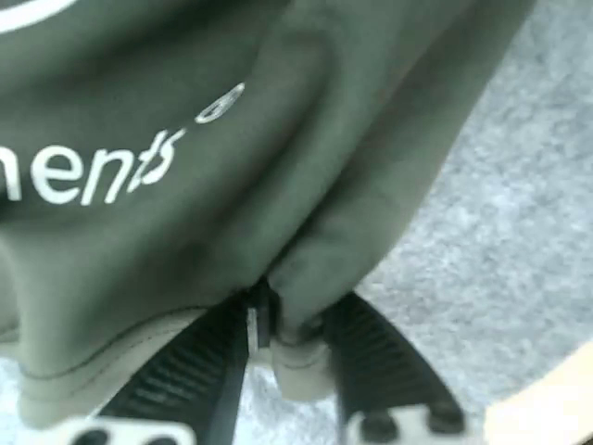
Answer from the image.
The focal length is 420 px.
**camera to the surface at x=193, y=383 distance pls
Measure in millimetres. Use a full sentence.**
In this image, the depth of the surface at x=193, y=383 is roughly 90 mm.

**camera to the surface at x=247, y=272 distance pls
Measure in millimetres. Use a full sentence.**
In this image, the depth of the surface at x=247, y=272 is roughly 126 mm.

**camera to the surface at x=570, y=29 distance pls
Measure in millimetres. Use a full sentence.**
In this image, the depth of the surface at x=570, y=29 is roughly 95 mm.

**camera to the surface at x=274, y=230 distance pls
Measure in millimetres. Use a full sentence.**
In this image, the depth of the surface at x=274, y=230 is roughly 119 mm.

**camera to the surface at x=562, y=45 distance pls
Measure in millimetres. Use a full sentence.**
In this image, the depth of the surface at x=562, y=45 is roughly 97 mm.

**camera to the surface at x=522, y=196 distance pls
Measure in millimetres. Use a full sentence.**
In this image, the depth of the surface at x=522, y=196 is roughly 111 mm.

